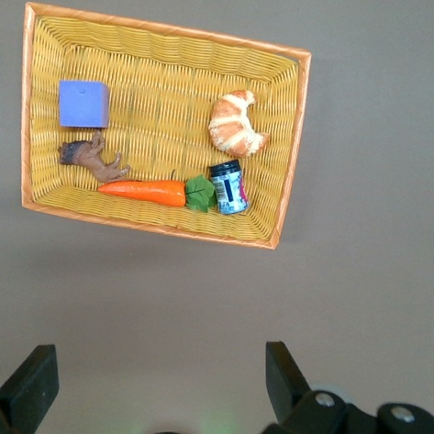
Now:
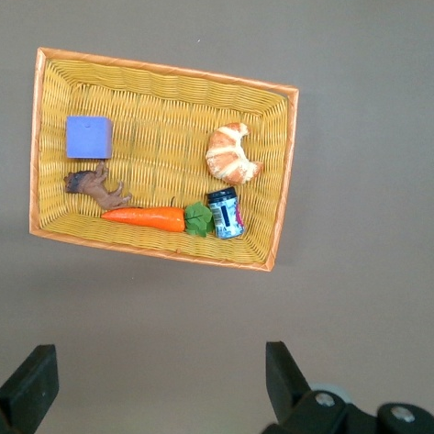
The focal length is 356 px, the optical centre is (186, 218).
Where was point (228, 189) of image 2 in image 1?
[231, 162]
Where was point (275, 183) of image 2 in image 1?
[282, 156]
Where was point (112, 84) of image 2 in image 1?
[108, 46]
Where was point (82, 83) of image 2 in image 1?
[75, 45]
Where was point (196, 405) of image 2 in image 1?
[195, 382]
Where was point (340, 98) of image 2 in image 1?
[355, 64]
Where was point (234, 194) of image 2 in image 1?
[238, 168]
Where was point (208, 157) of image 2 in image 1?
[212, 127]
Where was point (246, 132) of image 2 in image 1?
[252, 101]
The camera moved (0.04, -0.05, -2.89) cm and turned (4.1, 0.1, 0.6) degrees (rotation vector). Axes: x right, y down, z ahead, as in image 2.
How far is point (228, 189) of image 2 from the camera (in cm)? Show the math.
In image 1: (231, 162)
Lens distortion: small
With the camera's turn undone = (231, 162) rotated by (-4.1, -0.1, -0.6) degrees = (230, 187)
Disparity in x = 230 - 228 = 2 px, too small to triangulate
Depth by eye ≈ 57.2 cm
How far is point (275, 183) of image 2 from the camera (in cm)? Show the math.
In image 1: (282, 156)
Lens distortion: small
With the camera's turn undone = (282, 156) rotated by (-4.1, -0.1, -0.6) degrees = (280, 181)
Disparity in x = 280 - 275 = 5 px, too small to triangulate
Depth by eye ≈ 56.0 cm
